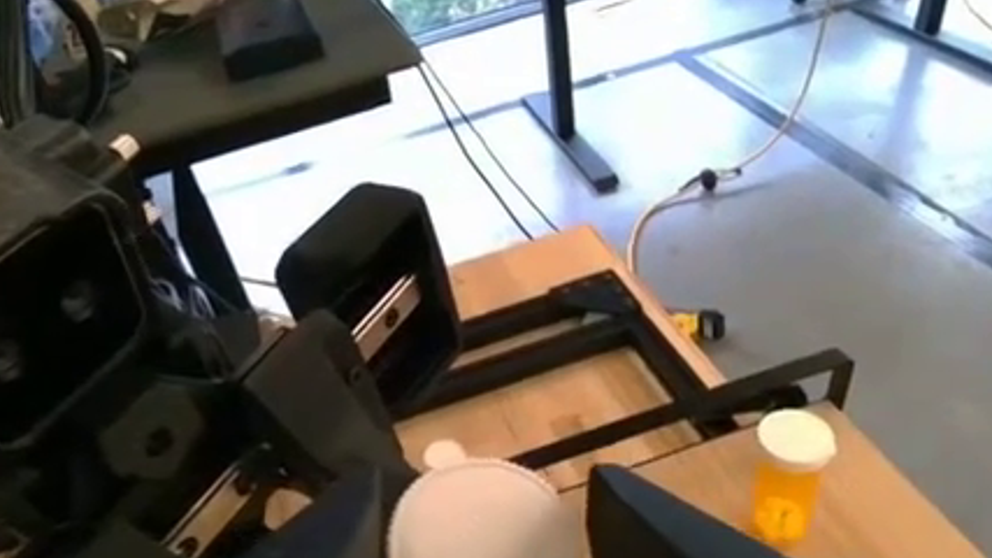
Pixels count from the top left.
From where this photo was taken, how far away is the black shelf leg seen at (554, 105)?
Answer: 2.53 m or so.
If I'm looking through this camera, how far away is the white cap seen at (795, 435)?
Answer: Close to 0.28 m.
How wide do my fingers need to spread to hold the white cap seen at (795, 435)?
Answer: About 0.03 m across.
